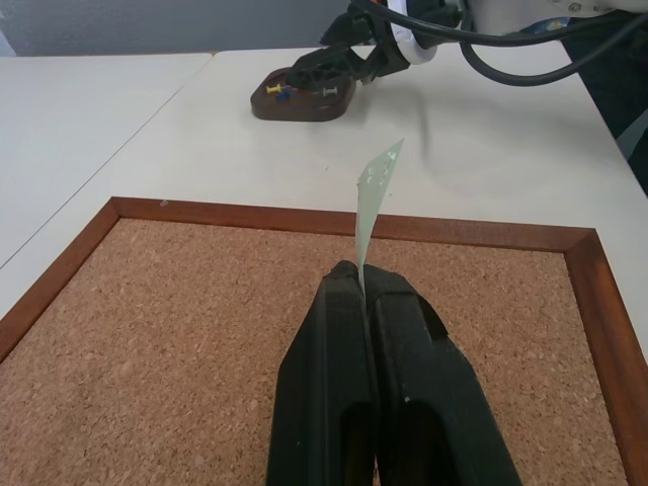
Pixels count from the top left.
Q: which one closer to camera, point [480, 374] or point [381, 370]?
A: Point [381, 370].
Q: how far is point [31, 308] from point [213, 427] in real life
No need to be exact.
A: About 127 millimeters.
Q: When you look at this photo, can you tell me which of the two, point [31, 308] or point [612, 310], is positioned farther away from the camera that took it?
A: Point [31, 308].
Q: Q: distance between point [140, 366] and point [174, 346]? No need to be exact.
A: About 16 millimeters.
Q: For the log: distance between point [612, 310] and point [480, 374]? No need to be exact.
A: About 66 millimeters.
Q: Need the closer of point [174, 346] and point [213, 427] to the camera.
A: Point [213, 427].
Q: Estimate depth: point [140, 366]. No need to be exact.
A: About 177 millimeters.
